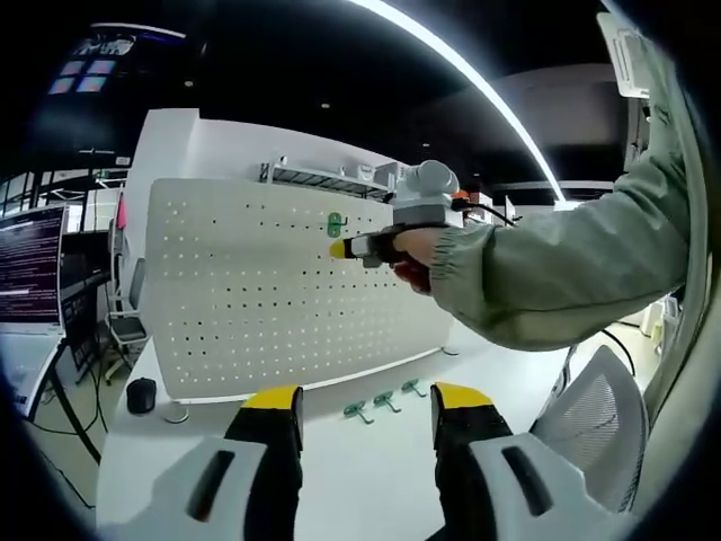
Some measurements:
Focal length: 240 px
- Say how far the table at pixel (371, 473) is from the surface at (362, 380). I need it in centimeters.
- 25.2 cm.
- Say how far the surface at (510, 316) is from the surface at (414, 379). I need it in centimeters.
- 34.7 cm.
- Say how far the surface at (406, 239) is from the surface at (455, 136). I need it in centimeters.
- 351.2 cm.
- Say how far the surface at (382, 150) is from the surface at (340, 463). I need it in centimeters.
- 378.7 cm.
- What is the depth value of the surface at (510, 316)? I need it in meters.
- 0.164 m.
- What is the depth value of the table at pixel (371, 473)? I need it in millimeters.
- 228 mm.
